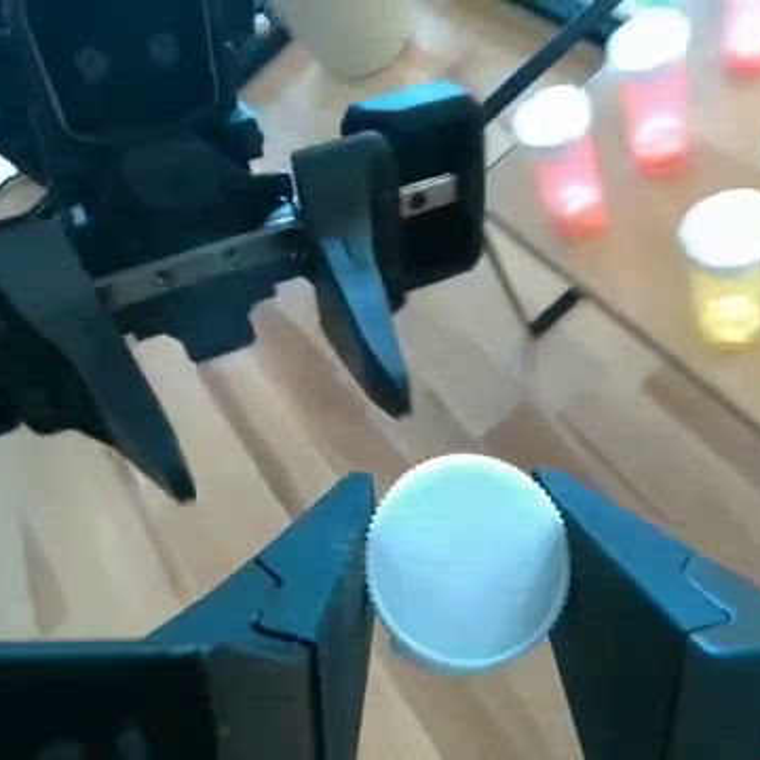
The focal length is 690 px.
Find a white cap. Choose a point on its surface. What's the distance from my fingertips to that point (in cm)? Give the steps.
Where the fingertips would meet: pixel (463, 497), depth ≈ 10.9 cm
White cap: pixel (469, 549), depth ≈ 8.6 cm
Ahead = object depth - fingertip depth = 8.6 - 10.9 = -2.3 cm
Right of the fingertips ≈ -0.1 cm
Down from the fingertips ≈ 0.3 cm
Distance = √(ahead² + right² + down²) = √((-2.3)² + (-0.1)² + 0.3²) = 2.3 cm
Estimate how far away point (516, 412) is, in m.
0.440
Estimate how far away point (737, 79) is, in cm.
30.0
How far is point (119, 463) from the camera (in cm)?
55.6
